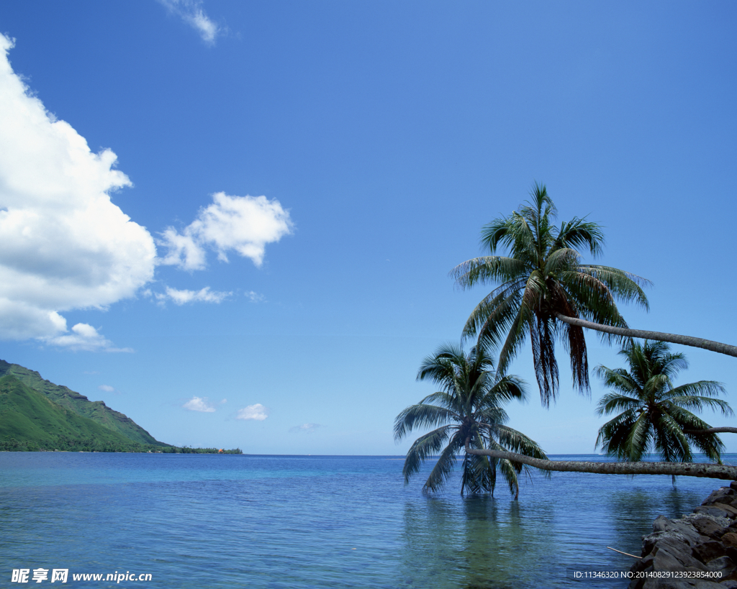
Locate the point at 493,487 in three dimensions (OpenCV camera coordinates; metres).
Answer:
(6.70, 10.39, 23.48)

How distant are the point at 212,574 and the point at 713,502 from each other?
49.9ft

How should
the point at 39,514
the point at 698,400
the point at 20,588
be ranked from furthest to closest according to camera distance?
the point at 698,400, the point at 39,514, the point at 20,588

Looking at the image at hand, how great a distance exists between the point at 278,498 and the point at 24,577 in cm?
1833

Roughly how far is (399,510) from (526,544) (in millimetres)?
9021

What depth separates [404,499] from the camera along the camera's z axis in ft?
83.3

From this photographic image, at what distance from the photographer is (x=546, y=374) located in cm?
1328

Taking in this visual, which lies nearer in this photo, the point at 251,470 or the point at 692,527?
the point at 692,527

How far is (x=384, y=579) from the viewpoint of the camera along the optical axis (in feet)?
28.5

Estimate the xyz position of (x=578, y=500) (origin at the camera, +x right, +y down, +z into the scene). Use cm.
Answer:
(1213, 1194, 2531)

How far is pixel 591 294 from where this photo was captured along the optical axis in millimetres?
12352

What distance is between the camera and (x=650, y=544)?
8.20 meters

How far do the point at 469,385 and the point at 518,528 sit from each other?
9.00 meters

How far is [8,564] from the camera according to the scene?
30.3ft

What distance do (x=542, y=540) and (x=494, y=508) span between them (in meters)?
7.67

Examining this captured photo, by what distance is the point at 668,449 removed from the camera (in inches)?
892

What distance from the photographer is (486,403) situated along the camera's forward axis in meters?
22.6

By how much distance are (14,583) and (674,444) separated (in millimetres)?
26471

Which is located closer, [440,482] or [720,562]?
[720,562]

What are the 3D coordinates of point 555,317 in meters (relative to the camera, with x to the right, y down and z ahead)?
(5.41, 0.67, 12.67)

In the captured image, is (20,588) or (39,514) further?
(39,514)

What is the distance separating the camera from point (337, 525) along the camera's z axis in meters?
15.6

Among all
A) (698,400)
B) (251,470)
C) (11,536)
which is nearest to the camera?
(11,536)
